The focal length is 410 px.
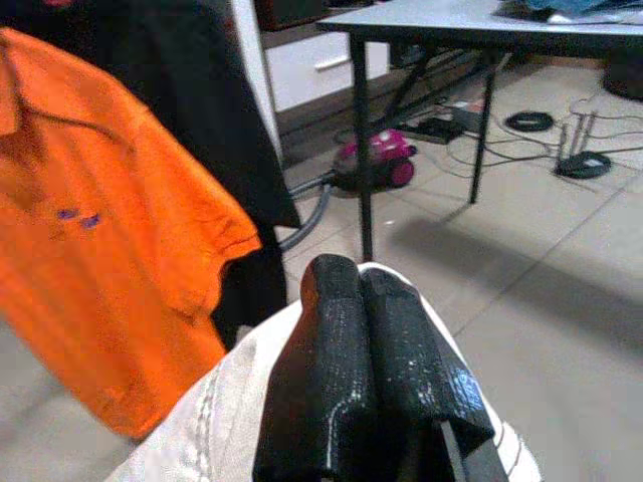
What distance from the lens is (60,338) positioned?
59.0 centimetres

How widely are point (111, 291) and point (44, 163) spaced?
16.4 cm

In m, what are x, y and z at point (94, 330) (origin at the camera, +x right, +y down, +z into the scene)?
(-0.322, 0.128, 0.571)

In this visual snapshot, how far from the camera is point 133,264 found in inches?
18.24

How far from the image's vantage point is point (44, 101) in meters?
0.370

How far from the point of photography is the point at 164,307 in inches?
20.09

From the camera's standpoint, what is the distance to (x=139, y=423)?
0.698 m

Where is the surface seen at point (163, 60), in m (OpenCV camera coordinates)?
(-0.192, -0.214, 0.485)

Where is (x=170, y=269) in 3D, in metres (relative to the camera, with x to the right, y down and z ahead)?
(-0.170, 0.033, 0.449)

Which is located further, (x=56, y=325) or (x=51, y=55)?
(x=56, y=325)

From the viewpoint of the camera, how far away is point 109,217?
1.422ft

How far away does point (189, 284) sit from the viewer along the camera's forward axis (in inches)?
18.07

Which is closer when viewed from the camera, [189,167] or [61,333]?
[189,167]

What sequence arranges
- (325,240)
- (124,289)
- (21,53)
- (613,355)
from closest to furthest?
(21,53), (124,289), (613,355), (325,240)

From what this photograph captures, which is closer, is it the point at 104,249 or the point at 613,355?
the point at 104,249

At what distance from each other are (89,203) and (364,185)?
0.636m

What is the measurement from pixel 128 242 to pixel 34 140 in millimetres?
131

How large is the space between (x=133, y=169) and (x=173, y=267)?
113 mm

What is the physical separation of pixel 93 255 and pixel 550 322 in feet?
3.267

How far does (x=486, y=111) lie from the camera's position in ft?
4.117

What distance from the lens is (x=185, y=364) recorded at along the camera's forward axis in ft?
1.877

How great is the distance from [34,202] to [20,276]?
0.472ft

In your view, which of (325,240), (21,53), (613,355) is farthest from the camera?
(325,240)
